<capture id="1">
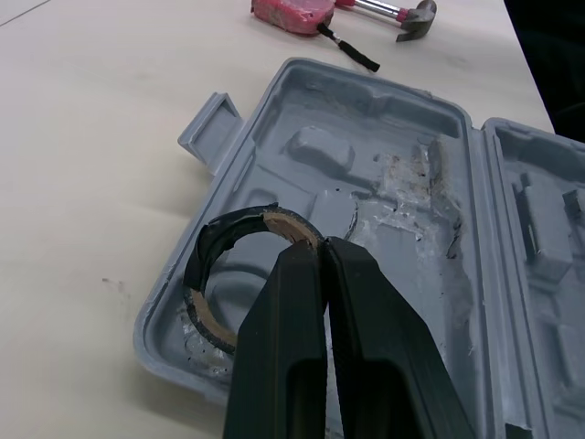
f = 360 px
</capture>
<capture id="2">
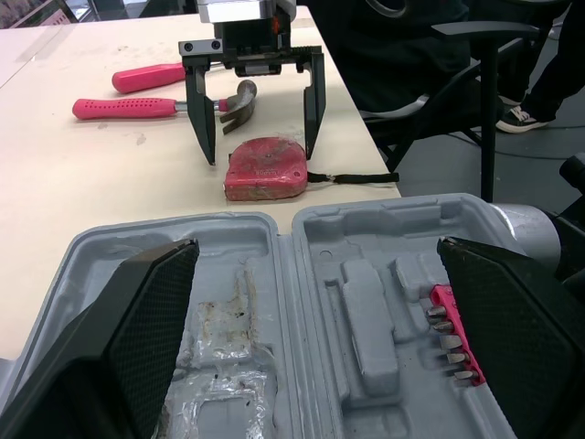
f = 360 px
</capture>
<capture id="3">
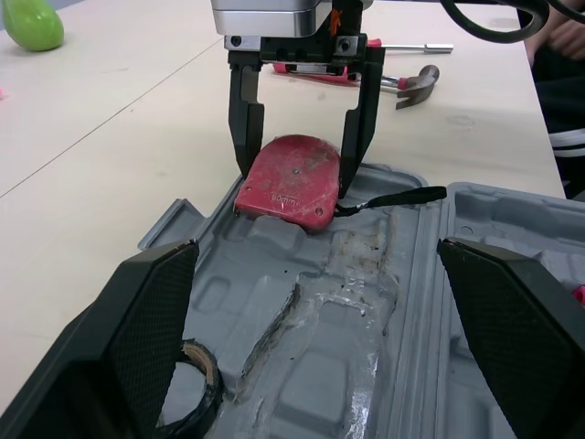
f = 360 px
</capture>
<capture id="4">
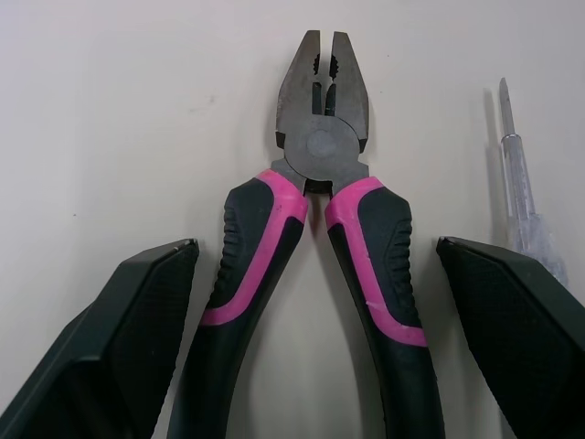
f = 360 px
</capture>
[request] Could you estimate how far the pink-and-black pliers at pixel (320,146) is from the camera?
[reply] 4.0 in.
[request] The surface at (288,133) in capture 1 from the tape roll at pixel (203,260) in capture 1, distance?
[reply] 5.0 in.
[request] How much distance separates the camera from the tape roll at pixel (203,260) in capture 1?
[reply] 4.2 in.
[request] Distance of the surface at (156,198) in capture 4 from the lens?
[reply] 4.7 in.
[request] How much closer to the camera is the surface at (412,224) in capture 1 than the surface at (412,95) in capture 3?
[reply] 6.6 in.
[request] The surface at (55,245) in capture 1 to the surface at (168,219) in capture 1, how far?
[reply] 1.9 in.
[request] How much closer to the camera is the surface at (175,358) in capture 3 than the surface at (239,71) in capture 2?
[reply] 7.2 in.
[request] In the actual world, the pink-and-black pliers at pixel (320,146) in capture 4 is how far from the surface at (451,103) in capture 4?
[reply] 2.4 in.
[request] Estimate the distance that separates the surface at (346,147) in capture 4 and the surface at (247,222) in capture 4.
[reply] 1.4 in.
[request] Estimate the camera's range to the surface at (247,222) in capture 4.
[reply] 3.6 in.
